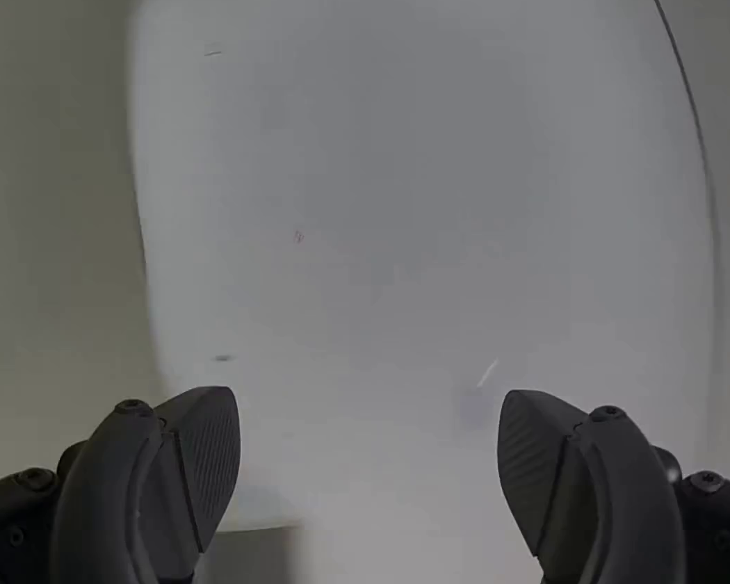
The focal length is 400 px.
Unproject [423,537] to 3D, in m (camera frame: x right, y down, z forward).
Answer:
(0.217, 0.962, 1.360)

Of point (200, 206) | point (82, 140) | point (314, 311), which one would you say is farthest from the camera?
point (314, 311)

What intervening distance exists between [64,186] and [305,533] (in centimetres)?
127.1

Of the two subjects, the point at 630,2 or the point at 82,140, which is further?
the point at 630,2

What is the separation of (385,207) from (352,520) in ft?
3.614

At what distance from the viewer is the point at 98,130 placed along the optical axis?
694 millimetres

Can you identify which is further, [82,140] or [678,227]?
[678,227]

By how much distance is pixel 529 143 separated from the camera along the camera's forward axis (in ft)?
4.144

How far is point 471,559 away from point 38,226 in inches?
70.87

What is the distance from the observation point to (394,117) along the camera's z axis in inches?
47.91

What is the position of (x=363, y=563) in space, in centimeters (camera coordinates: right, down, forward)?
(-1.1, 102.9, 128.6)

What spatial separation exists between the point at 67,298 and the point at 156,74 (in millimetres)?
772

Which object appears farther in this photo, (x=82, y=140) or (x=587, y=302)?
(x=587, y=302)

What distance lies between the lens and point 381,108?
47.40 inches

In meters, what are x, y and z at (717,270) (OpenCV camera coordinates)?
(1.579, -0.011, 1.319)

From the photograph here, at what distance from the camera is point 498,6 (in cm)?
116.4

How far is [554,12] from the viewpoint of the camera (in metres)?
1.145

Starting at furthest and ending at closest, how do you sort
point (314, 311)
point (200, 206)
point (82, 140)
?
point (314, 311), point (200, 206), point (82, 140)

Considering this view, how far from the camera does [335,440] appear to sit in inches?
50.30

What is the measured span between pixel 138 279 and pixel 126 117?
18.11 inches

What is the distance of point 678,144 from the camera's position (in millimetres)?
1215

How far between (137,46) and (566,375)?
183.0 centimetres

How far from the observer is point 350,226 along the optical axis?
1224 mm
